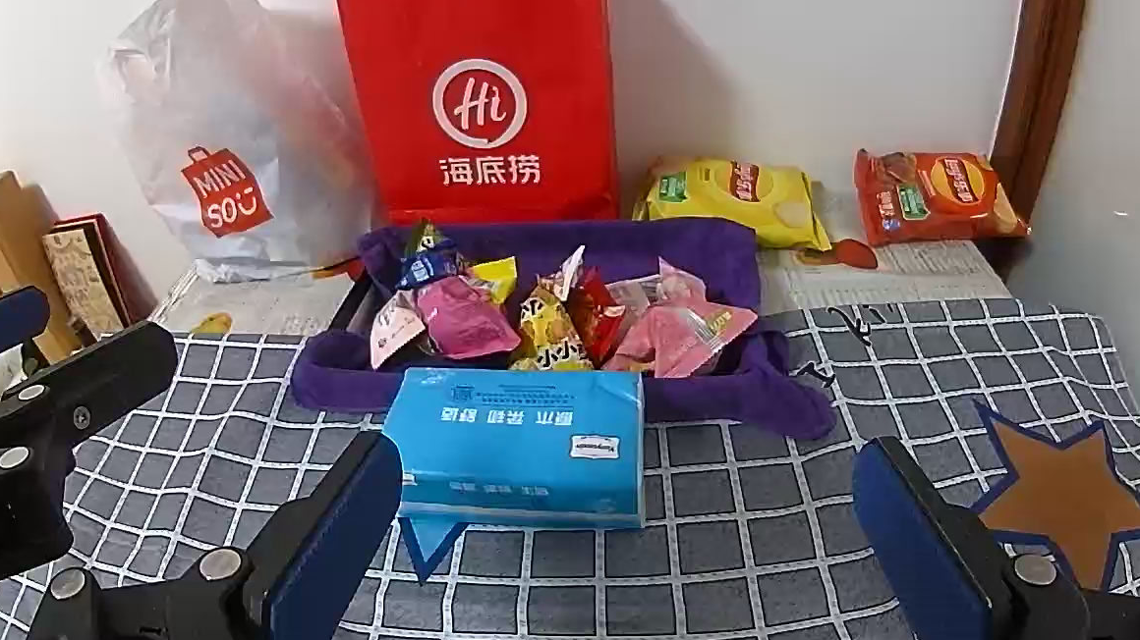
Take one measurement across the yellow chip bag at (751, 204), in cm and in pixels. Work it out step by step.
Real size ≈ 17.2 cm
Edge pixels: (644, 192), (818, 212)
Apparent size = sqrt((818 - 644)^2 + (212 - 192)^2) = 175 px
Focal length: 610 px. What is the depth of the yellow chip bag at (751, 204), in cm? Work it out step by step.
Distance from the camera = focal length * real size / apparent size = 610 * 17.2 / 175 = 60.0 cm
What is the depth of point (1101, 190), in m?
0.482
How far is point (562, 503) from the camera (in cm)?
31.6
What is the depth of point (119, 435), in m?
0.372
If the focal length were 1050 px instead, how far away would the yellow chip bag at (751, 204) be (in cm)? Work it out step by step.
Distance from the camera = focal length * real size / apparent size = 1050 * 17.2 / 175 = 103.2 cm
